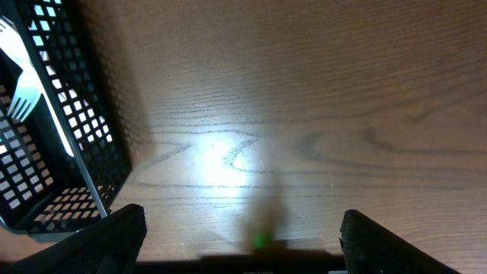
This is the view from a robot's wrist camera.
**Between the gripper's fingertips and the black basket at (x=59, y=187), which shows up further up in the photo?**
the black basket at (x=59, y=187)

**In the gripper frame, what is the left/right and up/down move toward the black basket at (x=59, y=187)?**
left: 9.7 inches, then down: 5.1 inches

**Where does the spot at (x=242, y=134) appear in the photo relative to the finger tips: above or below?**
above

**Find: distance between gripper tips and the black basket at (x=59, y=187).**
13.4 inches

